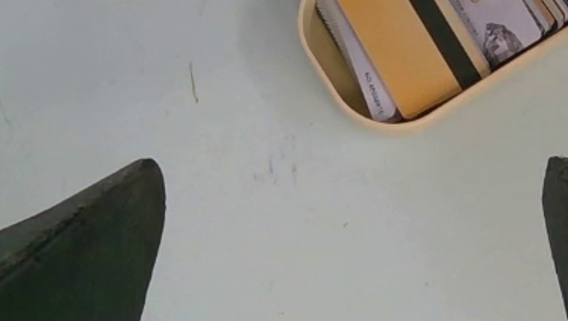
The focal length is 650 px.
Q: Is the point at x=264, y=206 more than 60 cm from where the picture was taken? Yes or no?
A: No.
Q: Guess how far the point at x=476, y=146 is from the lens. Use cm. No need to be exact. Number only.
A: 37
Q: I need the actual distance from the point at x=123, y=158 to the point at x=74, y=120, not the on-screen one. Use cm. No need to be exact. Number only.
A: 4
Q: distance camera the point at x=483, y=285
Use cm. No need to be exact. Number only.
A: 36
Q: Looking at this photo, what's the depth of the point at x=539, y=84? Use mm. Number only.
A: 372
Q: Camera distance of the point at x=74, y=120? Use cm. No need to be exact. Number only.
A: 41
